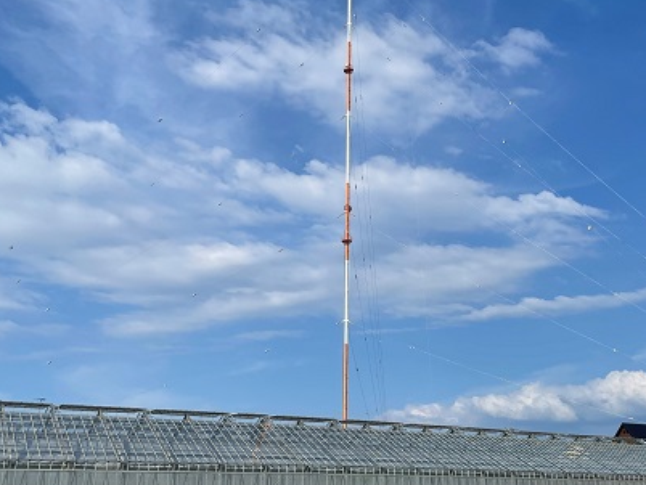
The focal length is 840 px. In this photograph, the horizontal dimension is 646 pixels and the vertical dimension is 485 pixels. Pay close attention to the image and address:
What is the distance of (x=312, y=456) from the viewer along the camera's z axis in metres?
63.9

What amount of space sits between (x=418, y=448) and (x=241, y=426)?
16503 mm

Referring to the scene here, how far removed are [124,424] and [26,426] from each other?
23.0 ft

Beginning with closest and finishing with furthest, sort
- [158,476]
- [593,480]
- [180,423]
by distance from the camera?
[158,476]
[180,423]
[593,480]

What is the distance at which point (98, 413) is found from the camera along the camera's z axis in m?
61.1

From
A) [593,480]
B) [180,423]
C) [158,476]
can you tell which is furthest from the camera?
[593,480]

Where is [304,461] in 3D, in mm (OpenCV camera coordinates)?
(-1324, 16246, 62296)

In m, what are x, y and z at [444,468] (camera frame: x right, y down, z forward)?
(10.10, 18.77, 69.21)

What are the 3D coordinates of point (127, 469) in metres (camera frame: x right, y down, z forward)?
(-12.23, 14.32, 53.70)

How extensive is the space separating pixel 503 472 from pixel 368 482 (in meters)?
14.7

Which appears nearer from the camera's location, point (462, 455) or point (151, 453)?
point (151, 453)

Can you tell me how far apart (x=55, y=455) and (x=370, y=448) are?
88.0 ft

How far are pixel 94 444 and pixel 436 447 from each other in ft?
107

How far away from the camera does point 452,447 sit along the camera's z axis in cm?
7705

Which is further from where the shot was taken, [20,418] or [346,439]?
[346,439]

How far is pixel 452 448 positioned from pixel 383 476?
43.9 ft

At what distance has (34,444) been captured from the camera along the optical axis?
2106 inches

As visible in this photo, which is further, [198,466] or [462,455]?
[462,455]

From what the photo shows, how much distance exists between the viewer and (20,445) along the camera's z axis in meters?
52.7

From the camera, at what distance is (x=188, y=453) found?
5837 cm

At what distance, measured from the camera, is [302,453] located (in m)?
64.1

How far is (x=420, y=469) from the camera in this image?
67.3 metres

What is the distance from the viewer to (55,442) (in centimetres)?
5450
